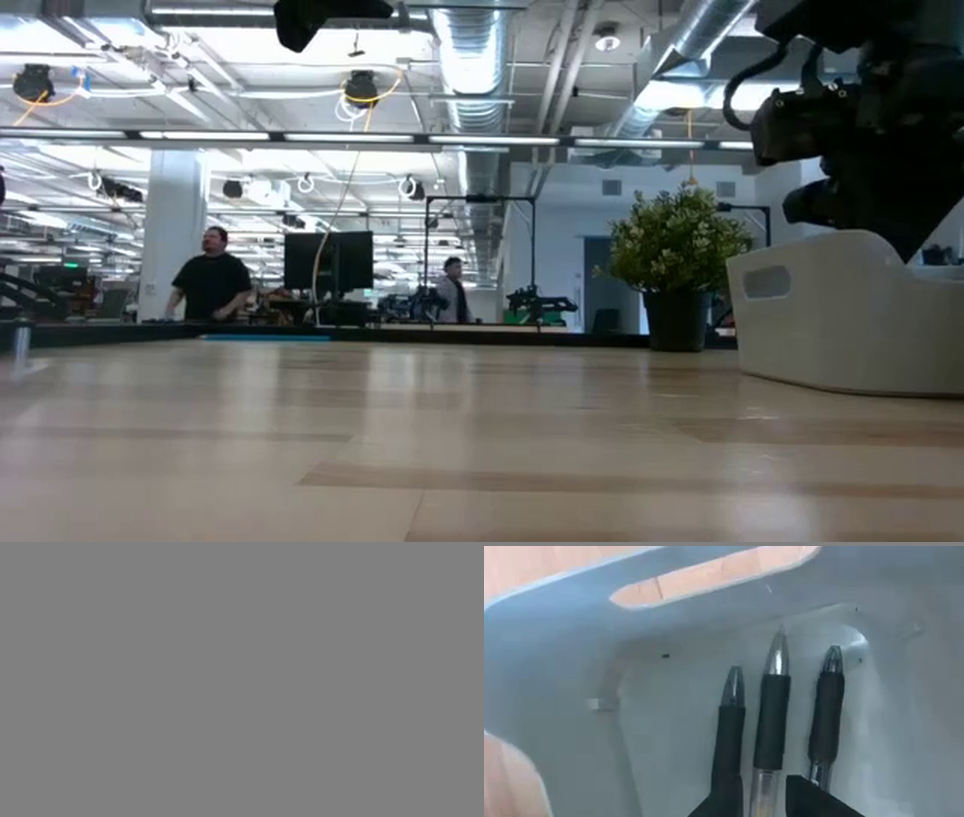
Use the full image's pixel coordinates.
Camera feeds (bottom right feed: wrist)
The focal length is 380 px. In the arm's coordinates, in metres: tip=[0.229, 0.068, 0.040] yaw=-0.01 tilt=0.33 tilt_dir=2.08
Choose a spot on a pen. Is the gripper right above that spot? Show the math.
Pen: pixel (770, 709)
Going straight down, the gripper lands at: (771, 759)
Error right in the picture ~ -0.001 m
Error up in the picture ~ 0.021 m
Picture right, in the arm's axes = (cos(yaw), sin(yaw)) = (cos(-0.01), sin(-0.01)) = (1.000, -0.010)
Picture up, in the arm's axes = (-sin(yaw), cos(yaw)) = (0.010, 1.000)
Move = error right * picture right + error up * picture up = -0.001 * (1.000, -0.010) + 0.021 * (0.010, 1.000) = (-0.001, 0.021) m
New position = tip + move = (0.229, 0.068) + (-0.001, 0.021) = (0.228, 0.089) m
Length of the move = sqrt((-0.001)**2 + 0.021**2) = 0.021 m
Lined up (within 0.02 m)? 0.021 >= 0.02, so no
